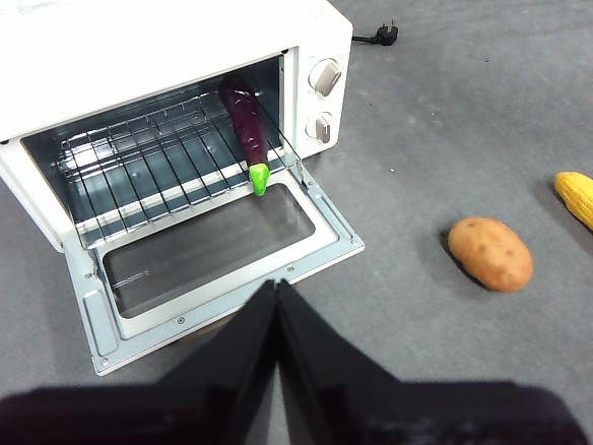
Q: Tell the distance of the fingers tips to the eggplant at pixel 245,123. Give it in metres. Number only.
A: 0.409
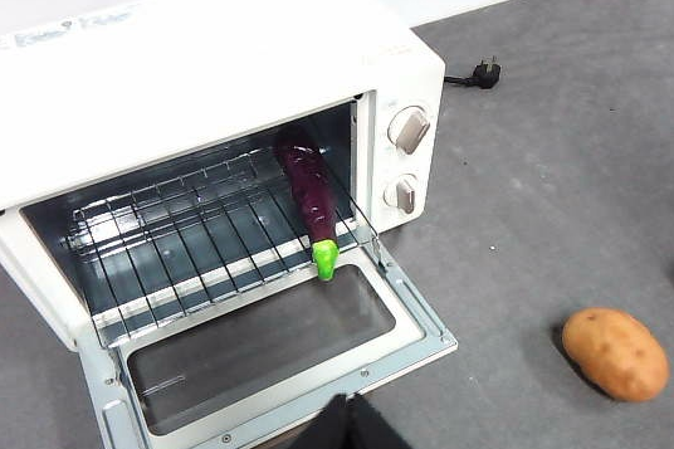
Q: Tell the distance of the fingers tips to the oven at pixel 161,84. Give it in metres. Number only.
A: 0.395
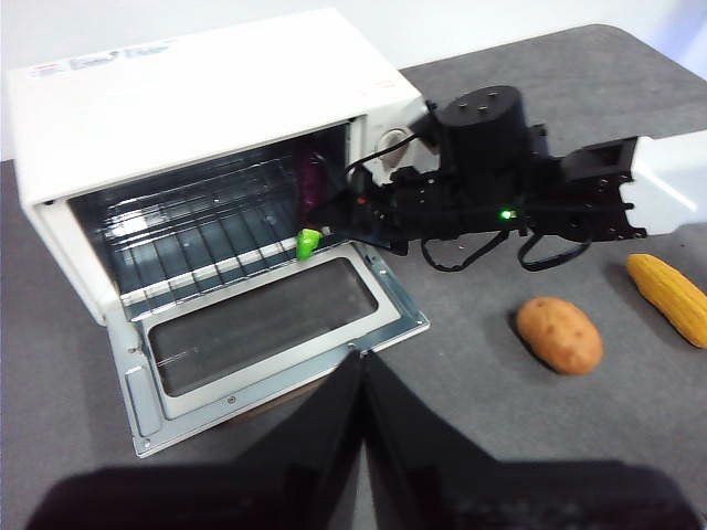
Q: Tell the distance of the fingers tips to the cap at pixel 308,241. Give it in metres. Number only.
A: 0.420
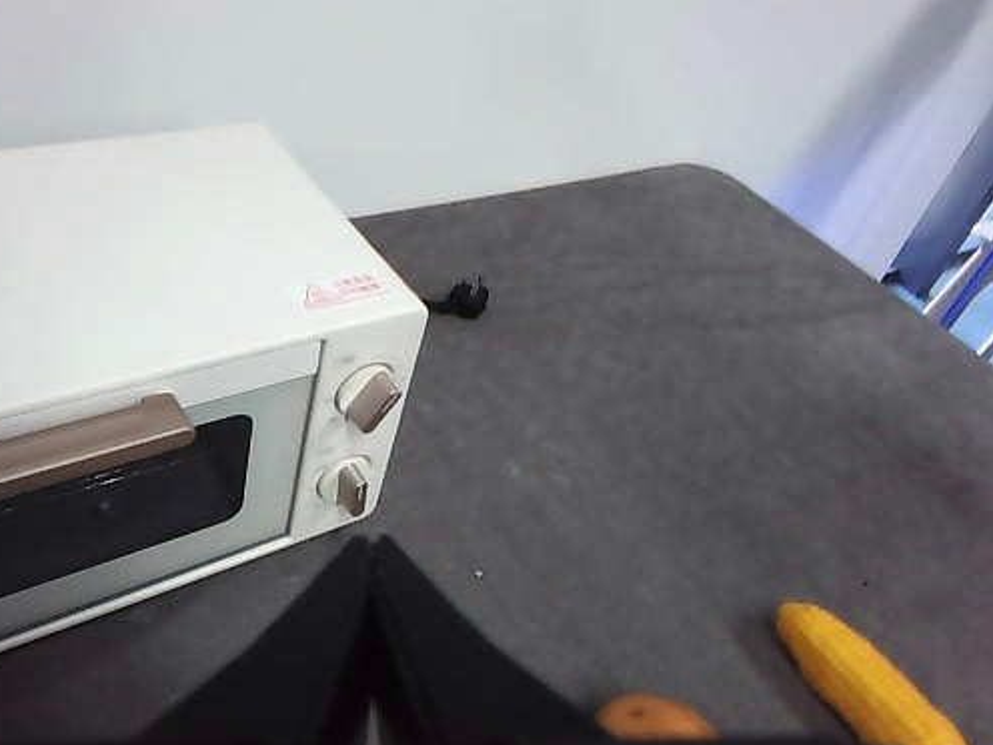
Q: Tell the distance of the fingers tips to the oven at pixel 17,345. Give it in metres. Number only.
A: 0.327
